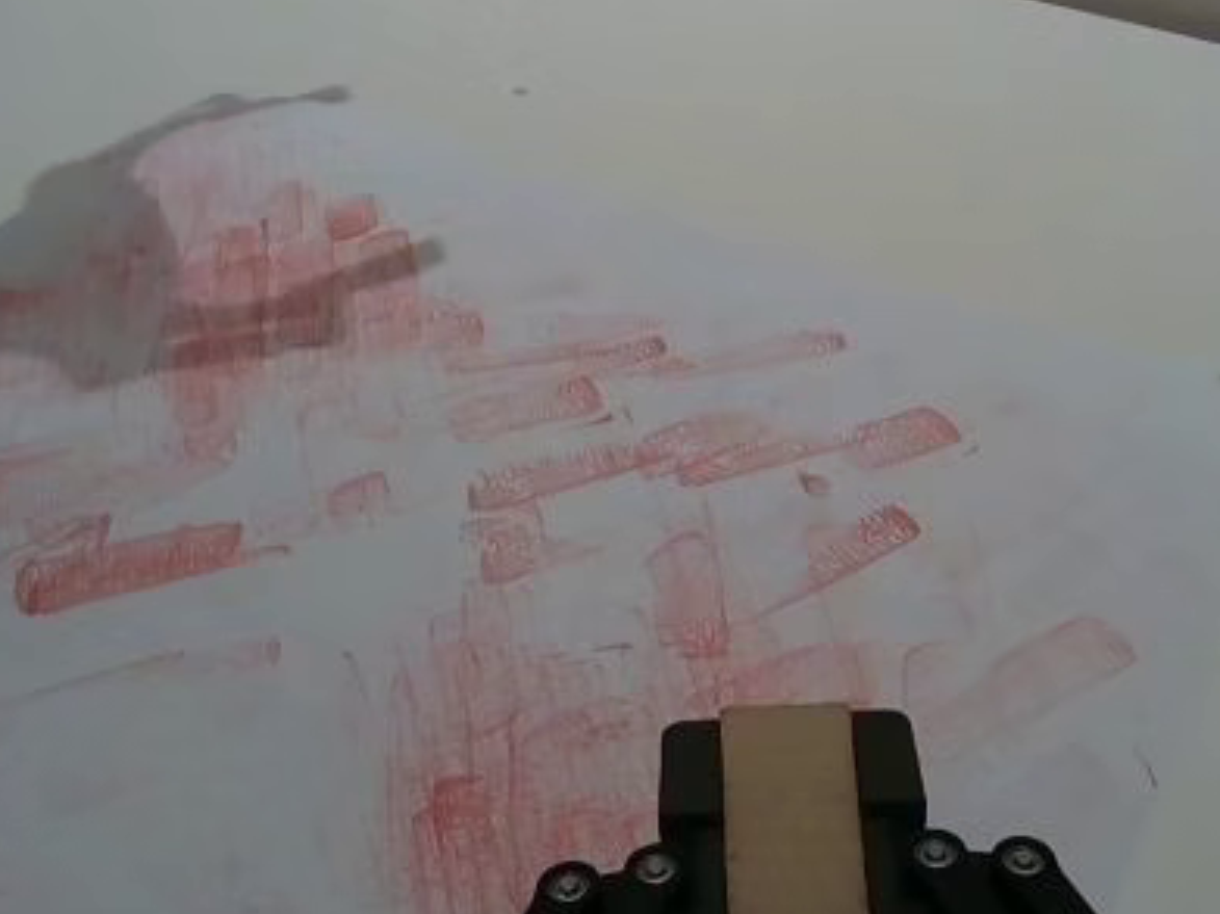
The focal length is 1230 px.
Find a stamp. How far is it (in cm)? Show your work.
Pixel: (794, 859)
Edges: (725, 859), (863, 854)
Apparent size = √((863 - 725)² + (859 - 854)²) = 138 px
Physical size ≈ 1.6 cm
Depth = focal length × physical size / apparent size = 1230 × 1.6 / 138 = 14.3 cm
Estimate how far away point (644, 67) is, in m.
0.335
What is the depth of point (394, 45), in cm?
34.6
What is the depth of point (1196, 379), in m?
0.250
